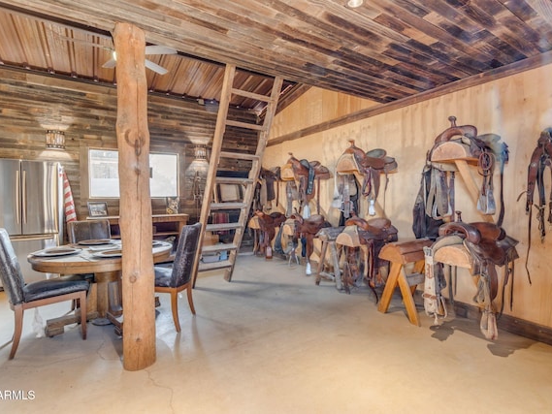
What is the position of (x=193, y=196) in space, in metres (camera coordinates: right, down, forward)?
(-1.76, -0.22, 6.39)

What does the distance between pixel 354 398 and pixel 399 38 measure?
257 cm

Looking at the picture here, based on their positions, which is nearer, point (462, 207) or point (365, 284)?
point (462, 207)

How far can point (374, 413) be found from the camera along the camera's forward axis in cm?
176

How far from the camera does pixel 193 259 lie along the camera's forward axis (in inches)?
116

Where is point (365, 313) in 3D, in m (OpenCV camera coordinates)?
(0.97, 1.16, 3.26)

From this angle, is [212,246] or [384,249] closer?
[384,249]

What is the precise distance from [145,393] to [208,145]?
5.32 metres

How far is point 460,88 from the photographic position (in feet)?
10.4

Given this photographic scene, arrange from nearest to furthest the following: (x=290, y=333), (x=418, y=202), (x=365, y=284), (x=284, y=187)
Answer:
(x=290, y=333) < (x=418, y=202) < (x=365, y=284) < (x=284, y=187)

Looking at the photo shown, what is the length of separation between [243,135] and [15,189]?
4.43m

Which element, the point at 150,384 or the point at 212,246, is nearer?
the point at 150,384

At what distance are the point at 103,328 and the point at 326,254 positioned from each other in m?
3.27

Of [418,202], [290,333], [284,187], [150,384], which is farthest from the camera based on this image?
[284,187]

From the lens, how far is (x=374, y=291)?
355 cm

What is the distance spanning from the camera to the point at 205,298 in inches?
149

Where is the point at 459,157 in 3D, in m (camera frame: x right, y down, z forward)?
(1.69, -0.45, 2.77)

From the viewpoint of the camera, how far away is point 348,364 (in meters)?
2.28

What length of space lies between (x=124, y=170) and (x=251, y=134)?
547 cm

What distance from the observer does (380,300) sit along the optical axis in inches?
135

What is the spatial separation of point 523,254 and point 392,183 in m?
1.61

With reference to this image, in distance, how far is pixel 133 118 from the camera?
83.7 inches

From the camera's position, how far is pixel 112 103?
217 inches
